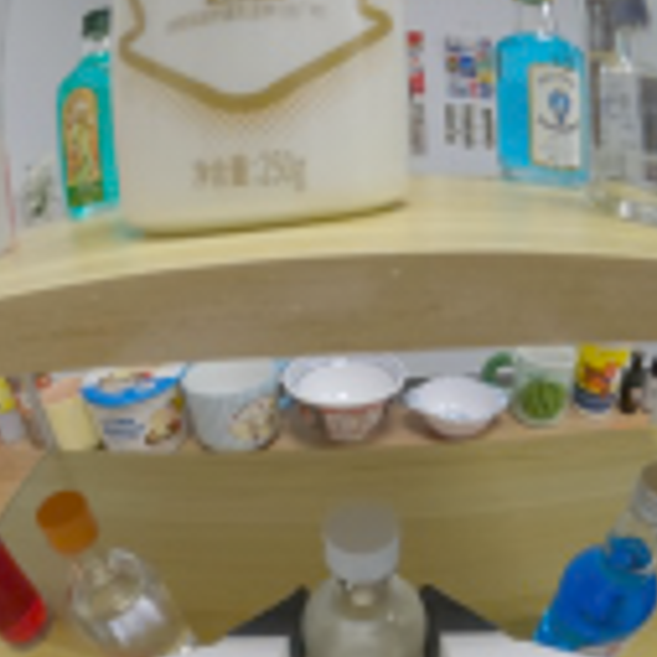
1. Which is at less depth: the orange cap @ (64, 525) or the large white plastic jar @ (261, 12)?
large white plastic jar
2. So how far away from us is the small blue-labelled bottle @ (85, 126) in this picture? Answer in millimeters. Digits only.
151
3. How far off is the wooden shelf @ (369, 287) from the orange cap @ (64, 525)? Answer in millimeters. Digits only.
114
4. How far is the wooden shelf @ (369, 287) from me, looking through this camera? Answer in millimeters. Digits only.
44
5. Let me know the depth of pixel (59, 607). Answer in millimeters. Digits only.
166
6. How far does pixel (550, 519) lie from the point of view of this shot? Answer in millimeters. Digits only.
208
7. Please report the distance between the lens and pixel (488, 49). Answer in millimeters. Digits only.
1536
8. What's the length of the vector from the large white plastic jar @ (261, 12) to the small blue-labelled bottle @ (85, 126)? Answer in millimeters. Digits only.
144
